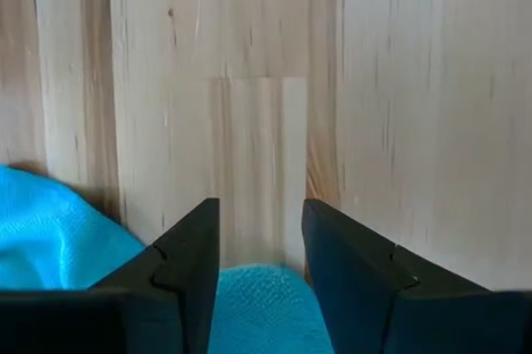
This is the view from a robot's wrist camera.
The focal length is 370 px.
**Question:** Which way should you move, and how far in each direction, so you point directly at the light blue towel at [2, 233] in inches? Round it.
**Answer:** Left 5 in / down 2 in

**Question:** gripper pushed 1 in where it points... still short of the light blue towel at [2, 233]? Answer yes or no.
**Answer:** Yes

